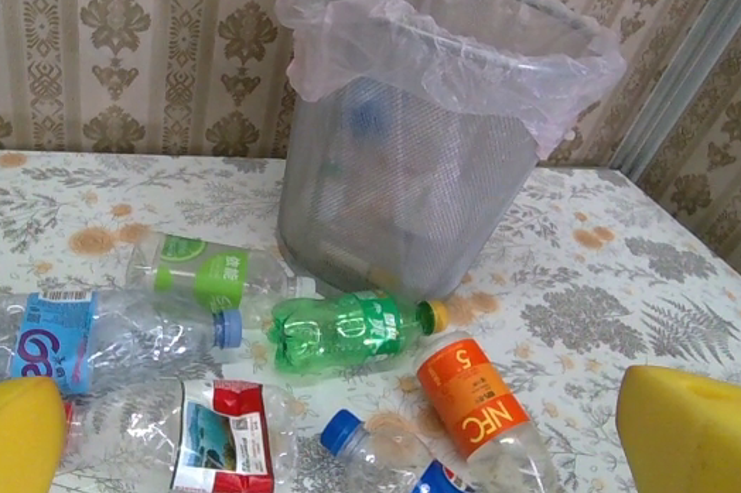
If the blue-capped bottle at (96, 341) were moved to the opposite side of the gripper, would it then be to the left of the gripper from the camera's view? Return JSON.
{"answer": "no"}
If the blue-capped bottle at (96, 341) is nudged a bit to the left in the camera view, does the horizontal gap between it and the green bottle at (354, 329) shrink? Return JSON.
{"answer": "no"}
